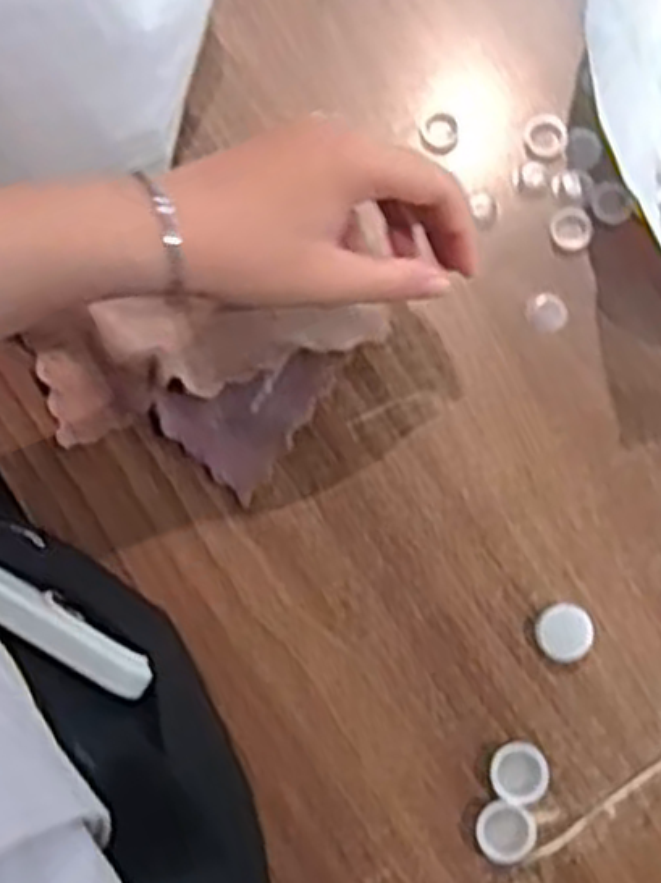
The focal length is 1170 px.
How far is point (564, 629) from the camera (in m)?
0.54
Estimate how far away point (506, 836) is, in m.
0.53
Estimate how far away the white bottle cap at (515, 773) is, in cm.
53.8
